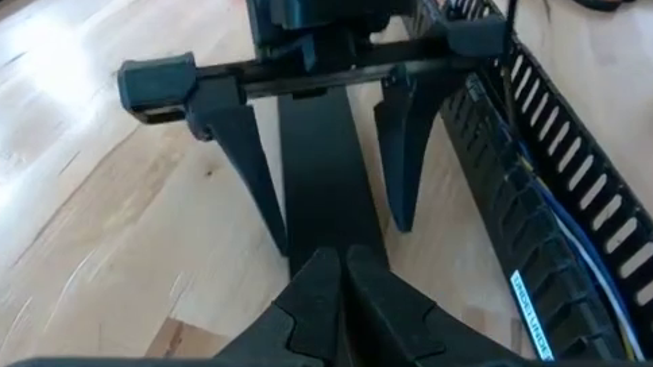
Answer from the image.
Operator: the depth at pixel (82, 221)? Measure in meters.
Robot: 0.231
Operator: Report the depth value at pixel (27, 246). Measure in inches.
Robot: 8.5
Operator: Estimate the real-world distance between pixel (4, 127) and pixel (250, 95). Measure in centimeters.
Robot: 19.3
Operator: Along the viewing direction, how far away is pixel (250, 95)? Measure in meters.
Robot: 0.209
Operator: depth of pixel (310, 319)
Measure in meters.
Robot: 0.068
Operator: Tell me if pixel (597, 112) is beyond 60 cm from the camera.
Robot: no
